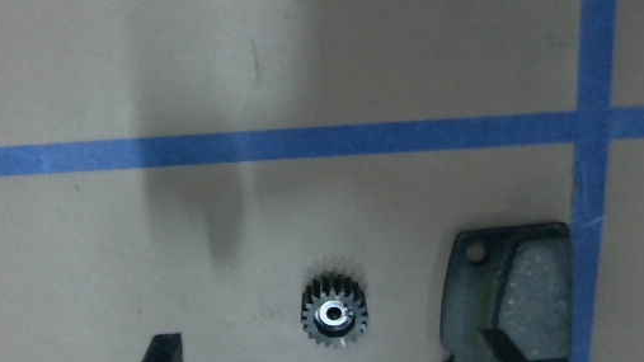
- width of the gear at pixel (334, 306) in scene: 2.2 cm
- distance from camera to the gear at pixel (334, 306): 19.6 cm
